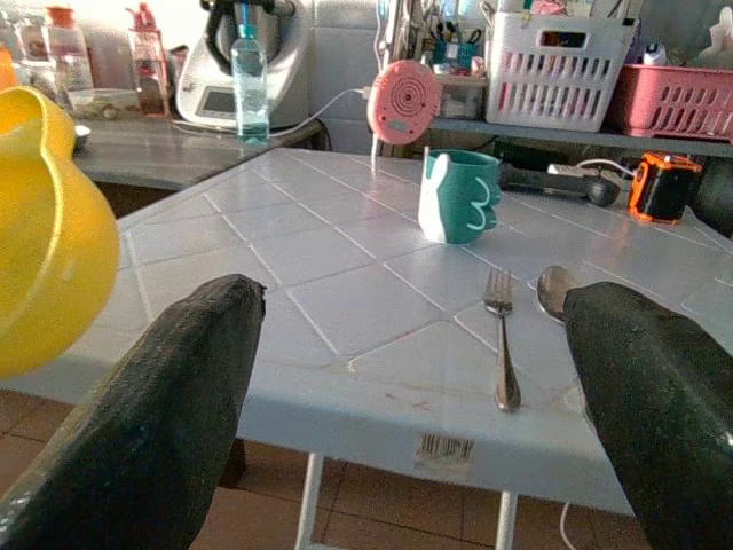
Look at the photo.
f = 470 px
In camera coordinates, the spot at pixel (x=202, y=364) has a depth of 2.8 inches.
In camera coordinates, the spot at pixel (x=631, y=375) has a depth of 3.0 inches.
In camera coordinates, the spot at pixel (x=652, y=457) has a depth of 2.8 inches.
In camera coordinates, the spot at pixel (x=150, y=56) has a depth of 46.6 inches.
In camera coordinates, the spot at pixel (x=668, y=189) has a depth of 25.4 inches.
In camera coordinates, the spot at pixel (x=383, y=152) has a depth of 38.1 inches.
